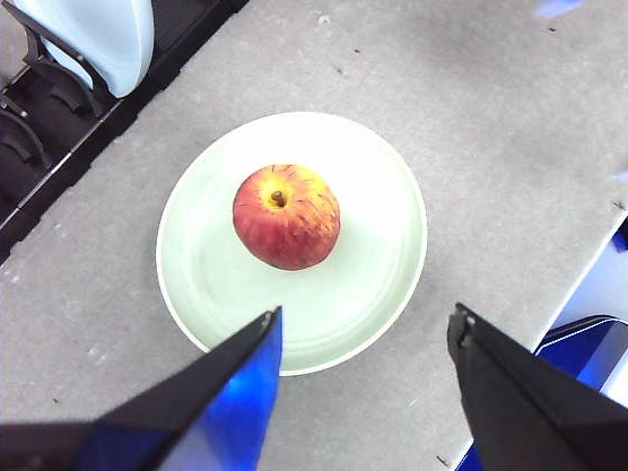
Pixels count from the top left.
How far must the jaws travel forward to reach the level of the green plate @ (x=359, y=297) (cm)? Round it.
The green plate @ (x=359, y=297) lies ahead of the gripper tips, along the gripper axis, by 22 centimeters.
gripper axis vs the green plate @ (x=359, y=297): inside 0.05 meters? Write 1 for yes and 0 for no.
0
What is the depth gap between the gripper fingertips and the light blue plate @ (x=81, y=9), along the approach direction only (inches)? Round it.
Along the gripper's pointing direction, the light blue plate @ (x=81, y=9) lies ahead of the fingertips by 14 inches.
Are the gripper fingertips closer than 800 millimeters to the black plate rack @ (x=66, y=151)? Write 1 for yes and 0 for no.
1
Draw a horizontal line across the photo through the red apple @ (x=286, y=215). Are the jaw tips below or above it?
In the photo, the jaw tips are below the red apple @ (x=286, y=215).
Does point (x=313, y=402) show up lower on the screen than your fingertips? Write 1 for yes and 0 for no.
1.
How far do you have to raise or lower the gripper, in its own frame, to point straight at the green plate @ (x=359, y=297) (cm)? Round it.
The up/down move of the end effector in its own frame that lines it up with the green plate @ (x=359, y=297) is 11 centimeters down.
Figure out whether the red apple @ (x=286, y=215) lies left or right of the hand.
Measured against the claw, the red apple @ (x=286, y=215) lies left.
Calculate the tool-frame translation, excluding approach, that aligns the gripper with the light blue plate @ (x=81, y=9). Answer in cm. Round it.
Aligning the claw with the light blue plate @ (x=81, y=9) in gripper coordinates takes 24 centimeters to the left and 8 centimeters up.
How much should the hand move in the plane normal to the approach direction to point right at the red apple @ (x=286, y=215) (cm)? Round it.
To center the red apple @ (x=286, y=215) on the tool axis, the gripper moves 5 centimeters to the left and 3 centimeters down.
